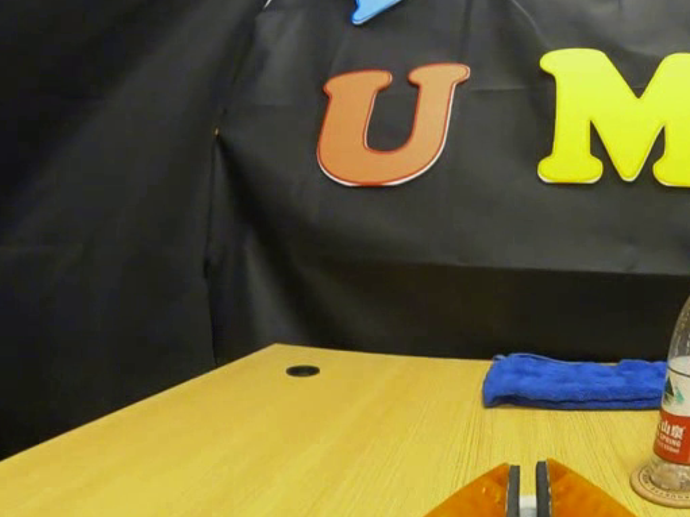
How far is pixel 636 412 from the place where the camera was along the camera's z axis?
385mm

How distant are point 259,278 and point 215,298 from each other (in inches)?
4.67

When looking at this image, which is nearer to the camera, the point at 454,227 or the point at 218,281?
the point at 454,227

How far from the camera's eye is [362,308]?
2.593 feet

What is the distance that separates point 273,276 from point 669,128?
32.03 inches

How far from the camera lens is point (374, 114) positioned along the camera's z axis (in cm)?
82.8

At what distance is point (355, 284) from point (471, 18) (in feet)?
2.147

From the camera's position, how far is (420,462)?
348mm

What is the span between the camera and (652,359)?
21.02 inches

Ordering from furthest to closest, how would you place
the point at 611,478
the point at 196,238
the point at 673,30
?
the point at 196,238 > the point at 673,30 > the point at 611,478

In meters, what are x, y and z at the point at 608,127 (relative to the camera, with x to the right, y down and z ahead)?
(0.412, -0.263, 0.590)

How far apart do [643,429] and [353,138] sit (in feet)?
2.469

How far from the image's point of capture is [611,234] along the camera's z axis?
1.894 ft

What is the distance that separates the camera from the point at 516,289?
0.647 meters

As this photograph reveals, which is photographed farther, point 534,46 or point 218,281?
point 218,281

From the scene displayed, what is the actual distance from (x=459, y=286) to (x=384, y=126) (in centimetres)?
38.6

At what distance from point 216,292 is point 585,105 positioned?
2.755 feet

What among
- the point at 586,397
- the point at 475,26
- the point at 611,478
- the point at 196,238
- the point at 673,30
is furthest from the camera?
the point at 196,238

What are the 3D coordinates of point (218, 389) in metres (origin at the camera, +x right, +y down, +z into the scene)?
(-0.188, 0.188, 0.553)

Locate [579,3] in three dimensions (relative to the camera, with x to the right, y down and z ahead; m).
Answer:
(0.382, -0.594, 0.625)

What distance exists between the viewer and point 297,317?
2.880ft

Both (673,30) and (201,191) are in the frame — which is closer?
(673,30)

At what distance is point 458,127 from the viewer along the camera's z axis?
2.402 ft
